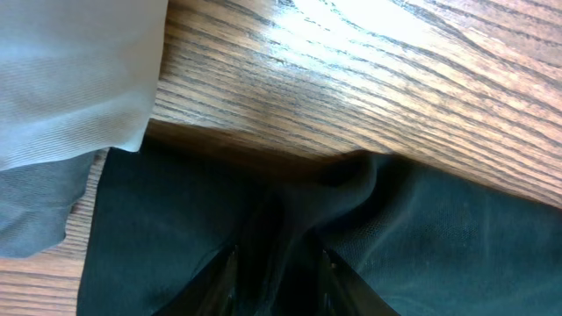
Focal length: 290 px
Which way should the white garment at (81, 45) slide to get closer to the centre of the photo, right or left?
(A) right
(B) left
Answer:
(A) right
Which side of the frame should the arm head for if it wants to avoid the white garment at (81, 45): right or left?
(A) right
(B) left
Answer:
(A) right
